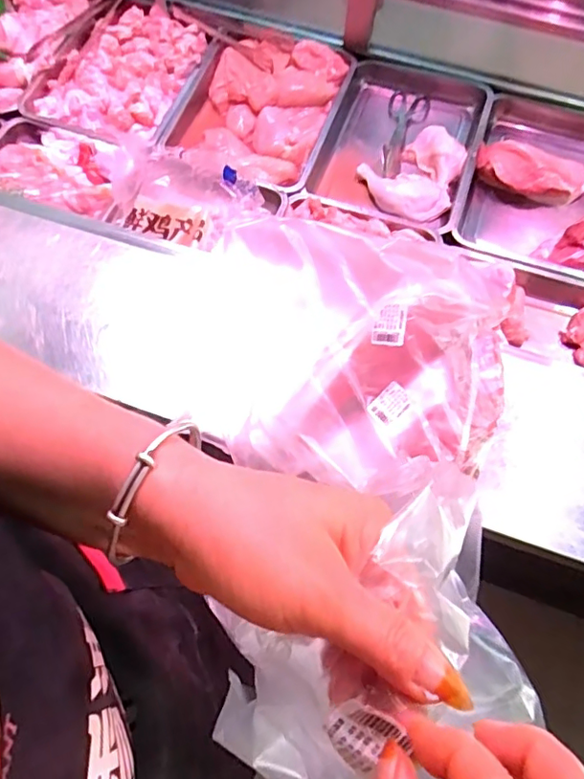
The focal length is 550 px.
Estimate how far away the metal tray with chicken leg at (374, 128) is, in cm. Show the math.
Edges: (326, 134), (471, 177)
Real span ≈ 29.6 cm
Apparent span = √((471 − 326)² + (177 − 134)²) = 151 px
Depth = focal length × real span ÷ apparent span = 550 × 29.6 ÷ 151 = 107.8 cm
